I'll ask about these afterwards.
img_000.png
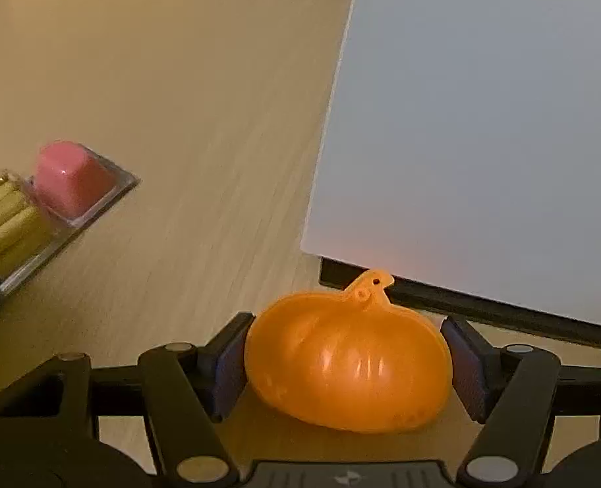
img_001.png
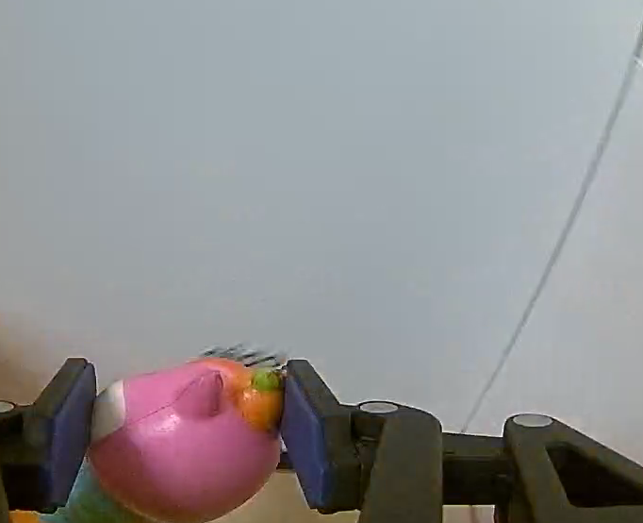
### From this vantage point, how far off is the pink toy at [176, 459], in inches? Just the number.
4.2

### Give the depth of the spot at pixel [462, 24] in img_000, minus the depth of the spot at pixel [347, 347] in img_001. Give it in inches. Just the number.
-7.9

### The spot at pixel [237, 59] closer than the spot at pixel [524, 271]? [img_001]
Yep

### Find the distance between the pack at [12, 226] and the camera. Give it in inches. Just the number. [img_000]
6.6

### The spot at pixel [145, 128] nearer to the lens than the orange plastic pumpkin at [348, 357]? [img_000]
Nope

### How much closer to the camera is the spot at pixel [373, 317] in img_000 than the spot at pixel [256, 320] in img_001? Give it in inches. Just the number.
6.3

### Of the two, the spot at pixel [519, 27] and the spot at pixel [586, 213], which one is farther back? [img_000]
spot at pixel [586, 213]

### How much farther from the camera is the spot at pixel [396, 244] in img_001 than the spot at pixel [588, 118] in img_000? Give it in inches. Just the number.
6.2

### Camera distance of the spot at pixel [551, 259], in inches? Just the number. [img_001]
11.3

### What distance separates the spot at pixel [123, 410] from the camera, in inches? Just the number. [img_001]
4.3

